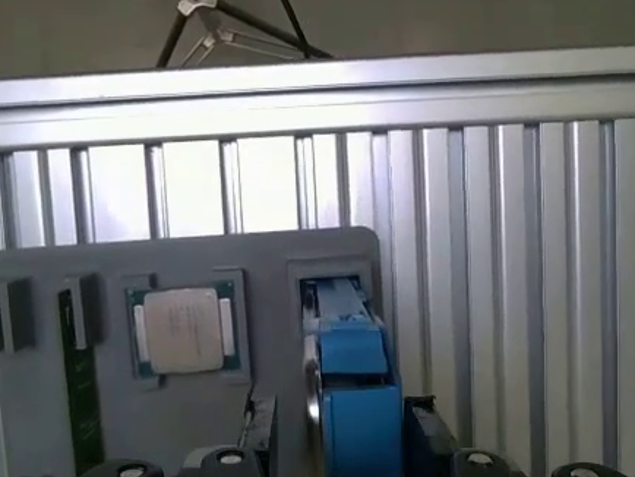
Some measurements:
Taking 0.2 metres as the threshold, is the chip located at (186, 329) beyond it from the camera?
Yes

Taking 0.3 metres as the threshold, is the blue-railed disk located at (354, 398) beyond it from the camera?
No

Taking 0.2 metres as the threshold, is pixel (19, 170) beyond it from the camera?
Yes

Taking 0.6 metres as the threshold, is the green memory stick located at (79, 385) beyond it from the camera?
No

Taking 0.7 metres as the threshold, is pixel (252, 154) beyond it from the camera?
No

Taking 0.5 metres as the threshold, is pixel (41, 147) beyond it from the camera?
No

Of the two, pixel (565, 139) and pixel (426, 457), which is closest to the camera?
Pixel (426, 457)

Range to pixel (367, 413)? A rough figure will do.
0.15 metres

